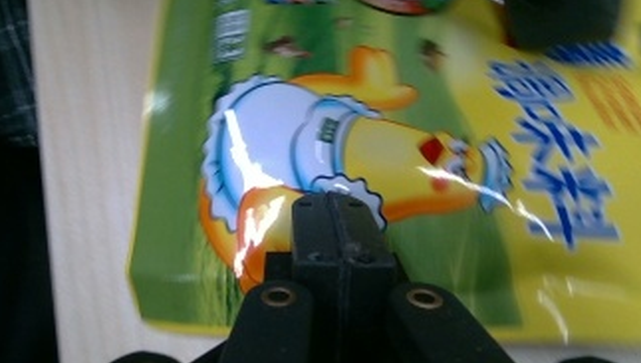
Question: Compare the depth of pixel 231,157 and pixel 391,242. Which is farther? Format: JSON
Answer: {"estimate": "pixel 231,157"}

Question: please estimate depth for pixel 522,149
I need it in centimeters. Format: JSON
Answer: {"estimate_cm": 11.0}

Question: I need the actual distance from the pouch at 417,155 to pixel 522,149, not the on-screen one. I need it in centimeters. Format: JSON
Answer: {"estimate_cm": 2.5}

